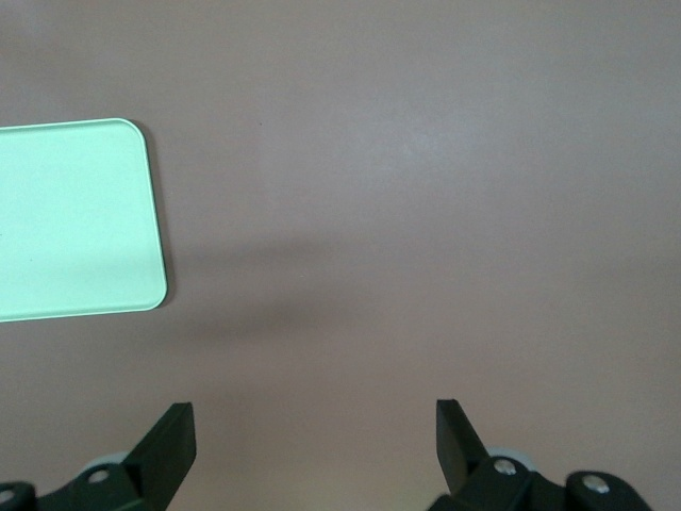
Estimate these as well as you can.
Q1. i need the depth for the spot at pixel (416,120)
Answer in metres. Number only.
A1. 0.549

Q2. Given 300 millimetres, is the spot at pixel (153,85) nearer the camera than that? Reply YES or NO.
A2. NO

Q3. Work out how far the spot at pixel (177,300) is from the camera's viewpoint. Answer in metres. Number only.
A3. 0.594

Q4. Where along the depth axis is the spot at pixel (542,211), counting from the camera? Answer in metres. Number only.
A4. 0.570

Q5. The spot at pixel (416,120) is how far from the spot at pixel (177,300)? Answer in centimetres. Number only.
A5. 42.0

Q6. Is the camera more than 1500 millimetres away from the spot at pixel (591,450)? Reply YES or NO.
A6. NO

